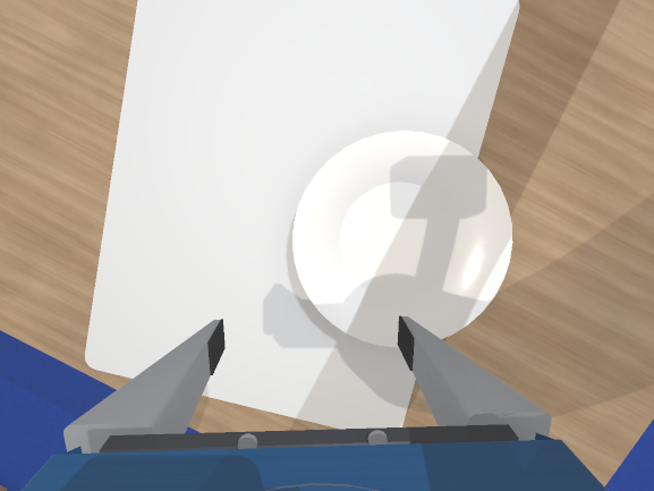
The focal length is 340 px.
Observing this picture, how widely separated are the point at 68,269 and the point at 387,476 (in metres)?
0.290

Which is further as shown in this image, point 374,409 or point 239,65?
point 374,409

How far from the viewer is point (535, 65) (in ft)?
0.787

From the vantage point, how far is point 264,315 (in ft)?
0.877

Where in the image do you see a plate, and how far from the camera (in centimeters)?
(401,236), 25.3 centimeters

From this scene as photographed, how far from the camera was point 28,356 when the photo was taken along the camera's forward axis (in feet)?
3.381

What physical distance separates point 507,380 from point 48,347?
366 mm

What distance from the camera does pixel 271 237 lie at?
0.259 meters

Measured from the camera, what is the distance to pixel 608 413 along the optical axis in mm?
270

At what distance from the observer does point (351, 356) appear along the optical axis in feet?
0.884

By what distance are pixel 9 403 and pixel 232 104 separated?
1.351 m

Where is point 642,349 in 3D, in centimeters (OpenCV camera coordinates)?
(23.6, 7.8, 26.3)

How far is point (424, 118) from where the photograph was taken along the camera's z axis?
246mm

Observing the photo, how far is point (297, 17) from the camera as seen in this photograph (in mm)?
240

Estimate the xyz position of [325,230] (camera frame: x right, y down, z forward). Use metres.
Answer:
(-0.001, -0.010, 0.248)

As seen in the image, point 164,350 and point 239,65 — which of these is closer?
point 239,65
